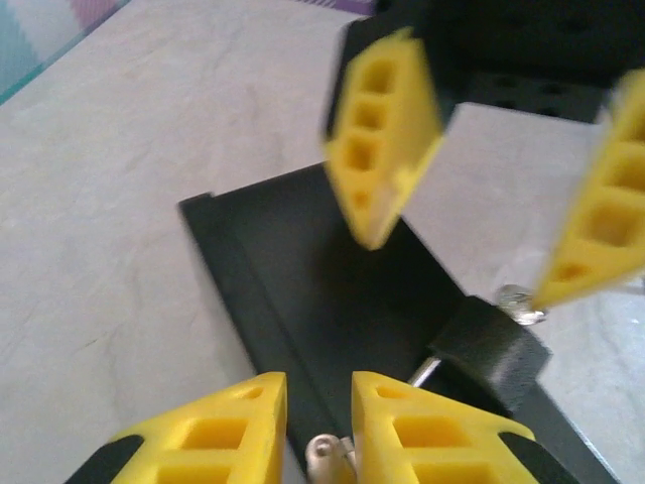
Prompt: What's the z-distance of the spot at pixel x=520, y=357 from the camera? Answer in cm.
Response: The depth is 12.6 centimetres.

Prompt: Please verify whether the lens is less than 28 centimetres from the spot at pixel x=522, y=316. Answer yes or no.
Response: Yes

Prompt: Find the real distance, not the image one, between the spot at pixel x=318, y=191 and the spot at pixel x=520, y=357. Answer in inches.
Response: Close to 4.0 inches.

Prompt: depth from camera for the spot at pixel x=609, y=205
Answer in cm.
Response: Maybe 9.2 centimetres.

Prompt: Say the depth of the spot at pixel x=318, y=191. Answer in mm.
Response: The camera is 177 millimetres from the spot at pixel x=318, y=191.

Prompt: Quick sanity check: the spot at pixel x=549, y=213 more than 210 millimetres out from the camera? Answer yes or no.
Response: Yes

